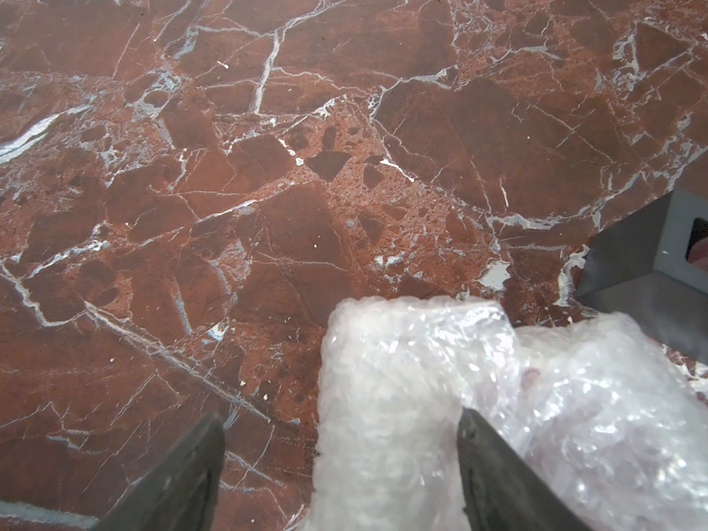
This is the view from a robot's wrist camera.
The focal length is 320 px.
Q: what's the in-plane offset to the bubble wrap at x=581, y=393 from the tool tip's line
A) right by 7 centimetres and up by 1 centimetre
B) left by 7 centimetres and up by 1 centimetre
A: A
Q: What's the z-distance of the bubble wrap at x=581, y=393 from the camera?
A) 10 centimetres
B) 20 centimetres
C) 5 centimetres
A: A
